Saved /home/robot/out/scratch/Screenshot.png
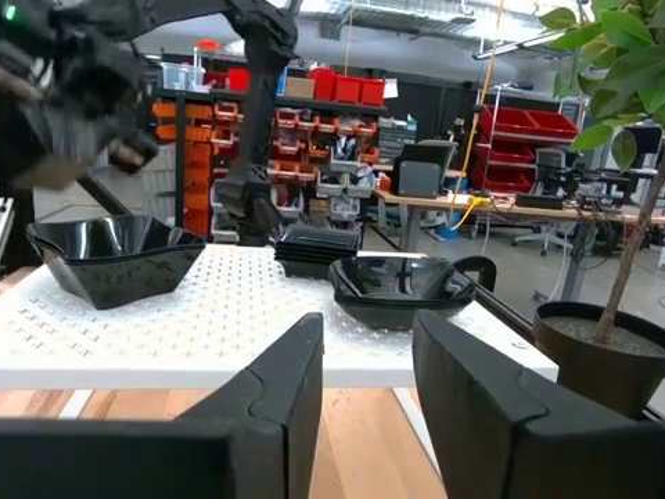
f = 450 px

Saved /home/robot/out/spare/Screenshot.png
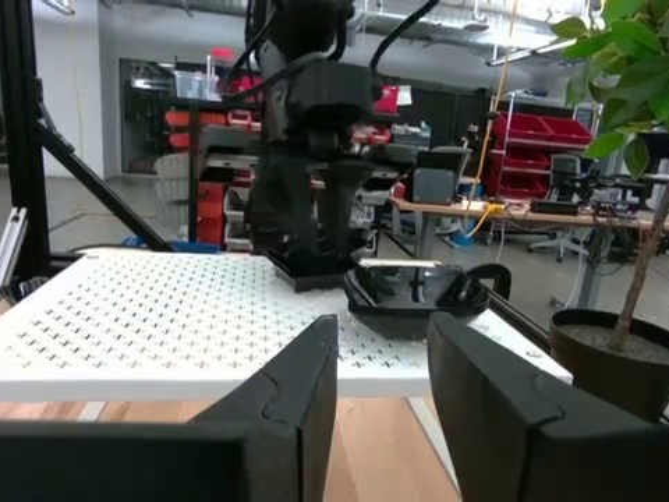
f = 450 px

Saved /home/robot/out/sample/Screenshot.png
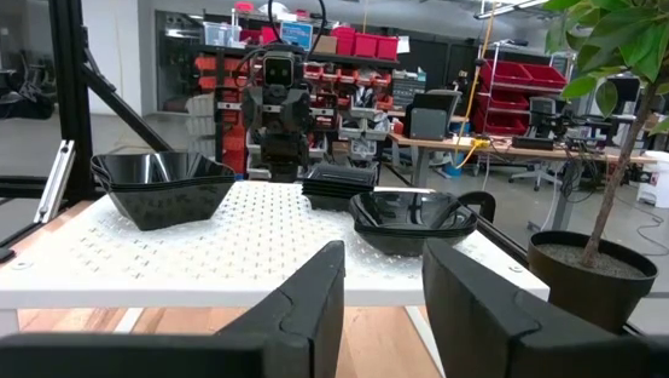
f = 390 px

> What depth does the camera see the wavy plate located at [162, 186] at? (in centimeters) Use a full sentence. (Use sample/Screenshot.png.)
Relative to the camera, the wavy plate located at [162, 186] sits at a depth of 27 centimeters.
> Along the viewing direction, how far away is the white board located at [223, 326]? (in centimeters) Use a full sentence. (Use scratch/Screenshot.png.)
The camera is separated from the white board located at [223, 326] by 25 centimeters.
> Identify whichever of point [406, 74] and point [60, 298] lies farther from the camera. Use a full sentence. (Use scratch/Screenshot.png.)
Of point [406, 74] and point [60, 298], the more remote from the camera is point [406, 74].
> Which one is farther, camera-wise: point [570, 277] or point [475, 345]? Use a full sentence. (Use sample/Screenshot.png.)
As for point [570, 277] and point [475, 345], the farther away is point [570, 277].
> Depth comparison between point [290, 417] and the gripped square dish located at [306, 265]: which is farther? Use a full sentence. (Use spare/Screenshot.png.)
Depth comparison of point [290, 417] and the gripped square dish located at [306, 265]: the farther is the gripped square dish located at [306, 265].
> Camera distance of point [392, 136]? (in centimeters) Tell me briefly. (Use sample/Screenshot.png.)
From the lens, point [392, 136] is about 223 centimeters away.
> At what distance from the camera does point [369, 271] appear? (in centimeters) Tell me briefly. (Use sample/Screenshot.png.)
The range from the camera to point [369, 271] is 24 centimeters.
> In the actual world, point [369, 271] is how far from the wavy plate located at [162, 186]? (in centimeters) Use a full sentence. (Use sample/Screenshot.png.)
The distance from point [369, 271] to the wavy plate located at [162, 186] is 15 centimeters.
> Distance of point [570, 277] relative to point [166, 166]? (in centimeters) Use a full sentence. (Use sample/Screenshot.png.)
Taking depth into account, point [166, 166] and point [570, 277] are 39 centimeters apart.
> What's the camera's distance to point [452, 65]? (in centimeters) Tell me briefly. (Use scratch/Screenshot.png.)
Along the camera's viewing axis, point [452, 65] is 415 centimeters out.
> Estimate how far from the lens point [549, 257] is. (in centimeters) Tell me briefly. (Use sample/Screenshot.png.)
Point [549, 257] appears at a camera distance of 39 centimeters.
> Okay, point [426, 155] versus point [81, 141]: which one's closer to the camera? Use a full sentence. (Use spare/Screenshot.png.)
Of point [426, 155] and point [81, 141], the lower depth value goes to point [426, 155].
